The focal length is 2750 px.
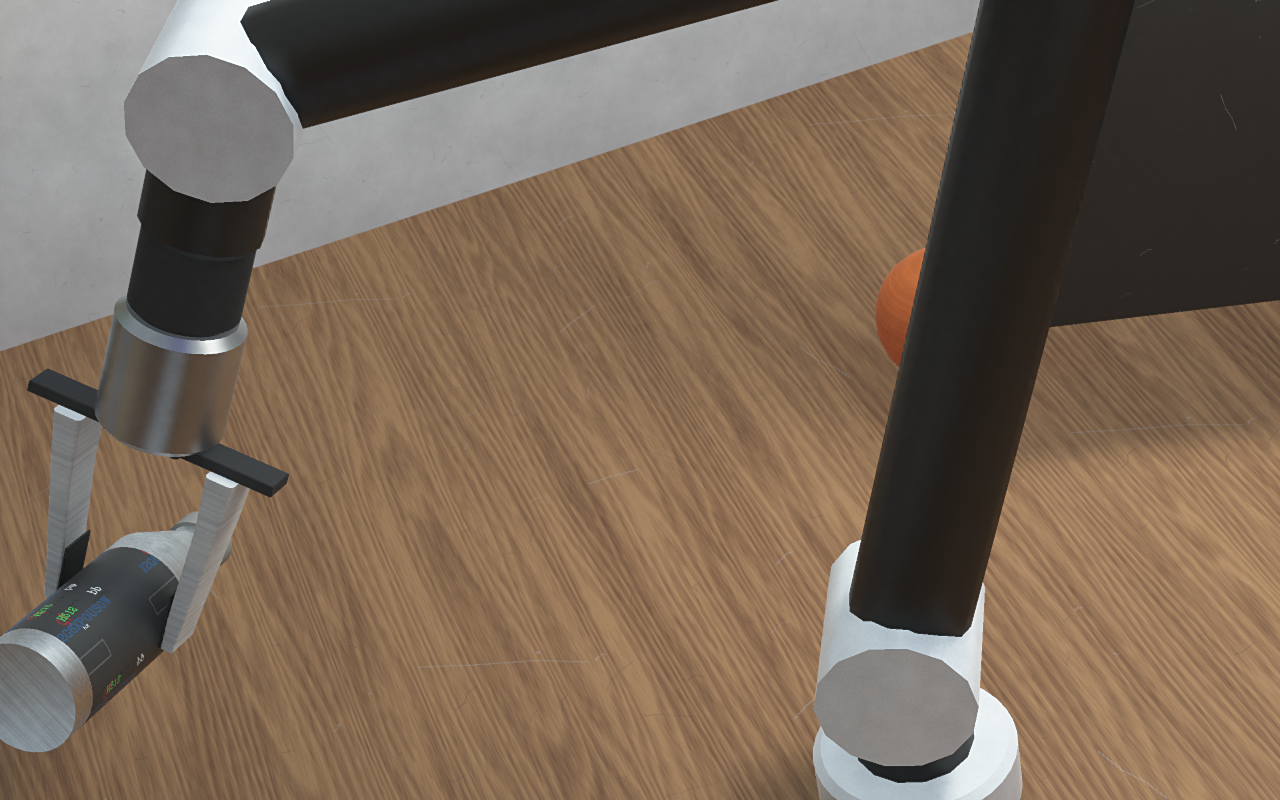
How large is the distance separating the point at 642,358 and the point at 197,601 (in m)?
0.41

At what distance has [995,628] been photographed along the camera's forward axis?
1373mm

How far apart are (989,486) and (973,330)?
0.09 m

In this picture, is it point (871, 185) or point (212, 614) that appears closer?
point (212, 614)

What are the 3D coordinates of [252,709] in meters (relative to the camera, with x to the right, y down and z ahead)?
(-0.199, 0.159, 1.414)

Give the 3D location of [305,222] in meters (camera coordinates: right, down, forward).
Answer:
(-0.245, -0.130, 2.014)

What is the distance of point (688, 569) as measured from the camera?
4.747 feet

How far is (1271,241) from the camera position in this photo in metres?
1.36

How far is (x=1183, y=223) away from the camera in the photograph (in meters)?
1.35

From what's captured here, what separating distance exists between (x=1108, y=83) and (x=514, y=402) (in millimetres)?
623

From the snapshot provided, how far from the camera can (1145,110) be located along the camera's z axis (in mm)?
1314

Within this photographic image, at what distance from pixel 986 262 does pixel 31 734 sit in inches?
18.75

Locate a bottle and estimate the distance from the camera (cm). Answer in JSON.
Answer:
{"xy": [89, 637], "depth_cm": 122.6}

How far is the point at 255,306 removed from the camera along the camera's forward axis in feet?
5.62

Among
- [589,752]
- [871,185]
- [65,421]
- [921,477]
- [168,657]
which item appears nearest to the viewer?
[921,477]

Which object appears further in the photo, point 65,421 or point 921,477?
point 65,421

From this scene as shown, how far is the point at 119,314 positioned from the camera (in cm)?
120.2

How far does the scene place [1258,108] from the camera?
1312 millimetres
